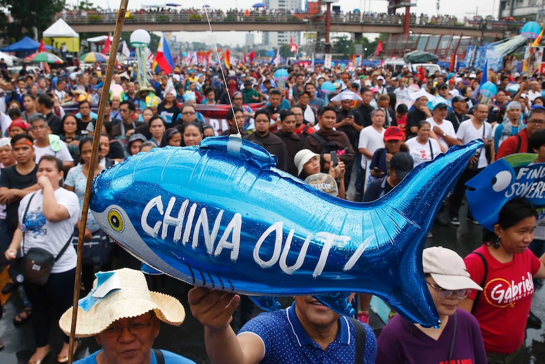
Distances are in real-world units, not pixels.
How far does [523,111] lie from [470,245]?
320 cm

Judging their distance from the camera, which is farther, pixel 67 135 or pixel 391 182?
pixel 67 135

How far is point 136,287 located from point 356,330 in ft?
3.02

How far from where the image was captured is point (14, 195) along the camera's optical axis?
3939 millimetres

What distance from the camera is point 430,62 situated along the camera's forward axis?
2458cm

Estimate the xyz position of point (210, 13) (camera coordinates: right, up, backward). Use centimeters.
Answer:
(-662, 1807, -5075)

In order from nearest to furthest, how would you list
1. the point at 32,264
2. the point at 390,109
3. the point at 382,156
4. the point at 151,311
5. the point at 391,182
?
the point at 151,311 < the point at 32,264 < the point at 391,182 < the point at 382,156 < the point at 390,109

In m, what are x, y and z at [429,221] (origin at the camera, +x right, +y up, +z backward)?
(0.41, -0.10, -1.24)

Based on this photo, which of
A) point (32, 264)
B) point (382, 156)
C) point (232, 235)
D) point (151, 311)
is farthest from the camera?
point (382, 156)

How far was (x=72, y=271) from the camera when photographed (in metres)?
3.44

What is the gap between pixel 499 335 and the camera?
261 centimetres

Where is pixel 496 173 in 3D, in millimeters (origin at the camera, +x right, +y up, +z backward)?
(1431, 57, -3016)

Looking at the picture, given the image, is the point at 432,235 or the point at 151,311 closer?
the point at 151,311

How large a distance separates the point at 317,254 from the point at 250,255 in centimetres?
17

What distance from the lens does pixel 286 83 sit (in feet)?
49.2

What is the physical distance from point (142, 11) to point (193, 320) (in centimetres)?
3702

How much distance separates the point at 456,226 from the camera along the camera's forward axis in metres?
6.53

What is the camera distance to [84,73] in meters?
15.5

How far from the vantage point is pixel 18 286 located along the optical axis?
4.70 m

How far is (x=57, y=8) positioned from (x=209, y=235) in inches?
1929

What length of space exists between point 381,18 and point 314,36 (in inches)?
317

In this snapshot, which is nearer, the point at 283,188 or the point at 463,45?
the point at 283,188

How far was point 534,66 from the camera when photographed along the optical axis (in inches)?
563
